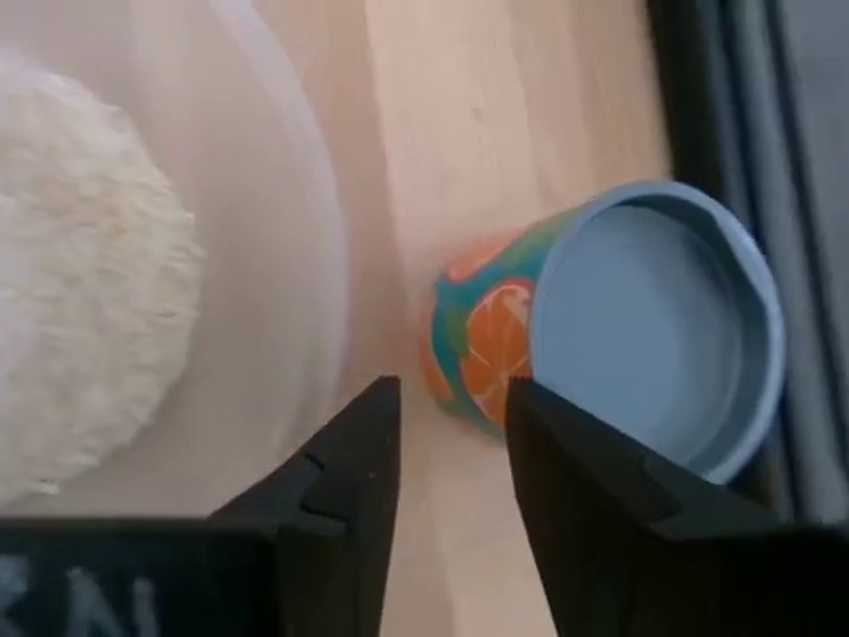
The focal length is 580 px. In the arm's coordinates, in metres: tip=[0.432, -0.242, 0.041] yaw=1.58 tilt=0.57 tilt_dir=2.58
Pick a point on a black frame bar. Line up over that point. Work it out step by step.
Black frame bar: pixel (726, 107)
Where the gripper would land: (393, 411)
Error right in the picture ≈ 0.108 m
Error up in the picture ≈ 0.094 m
Picture right, in the arm's axes = (cos(yaw), sin(yaw)) = (cos(1.58), sin(1.58)) = (-0.009, 1.000)
Picture up, in the arm's axes = (-sin(yaw), cos(yaw)) = (-1.000, -0.009)
Move = error right * picture right + error up * picture up = 0.108 * (-0.009, 1.000) + 0.094 * (-1.000, -0.009) = (-0.095, 0.107) m
Goal = tip + move = (0.432, -0.242) + (-0.095, 0.107) = (0.337, -0.135) m
Length of the move = sqrt((-0.095)^2 + 0.107^2) = 0.143 m
Already lined up (within 0.02 m)? 0.143 >= 0.02, so no
